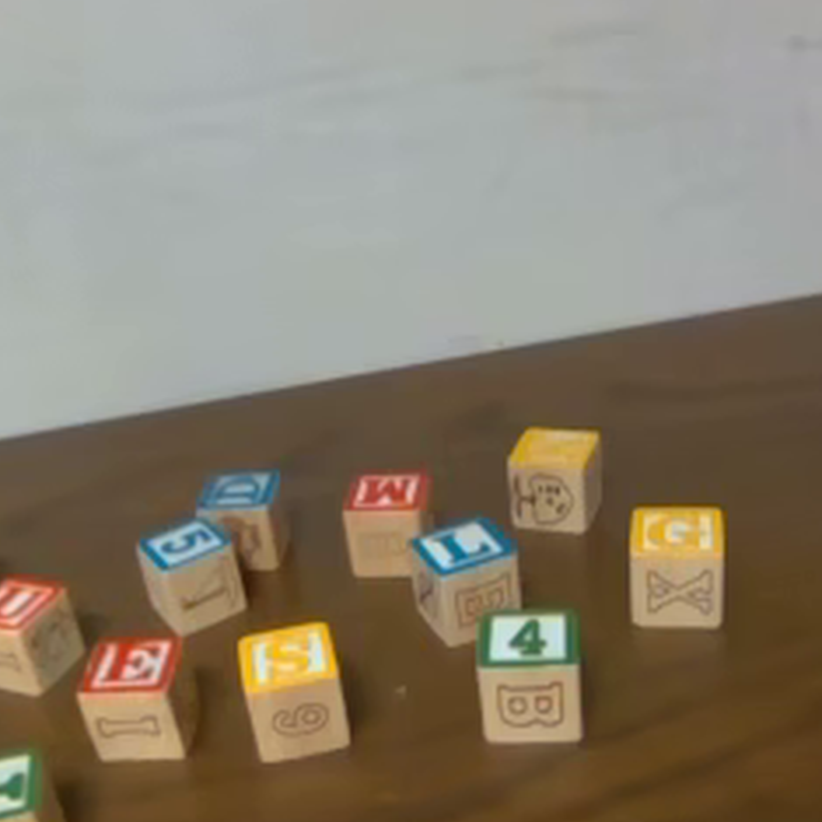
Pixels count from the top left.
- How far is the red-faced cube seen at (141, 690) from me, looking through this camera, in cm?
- 36.2 centimeters
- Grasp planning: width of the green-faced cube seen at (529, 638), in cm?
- 2.9 centimeters
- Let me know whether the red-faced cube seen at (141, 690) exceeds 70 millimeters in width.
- no
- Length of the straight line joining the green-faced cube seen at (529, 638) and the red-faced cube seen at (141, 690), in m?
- 0.123 meters
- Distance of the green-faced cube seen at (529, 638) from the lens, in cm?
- 34.9 centimeters
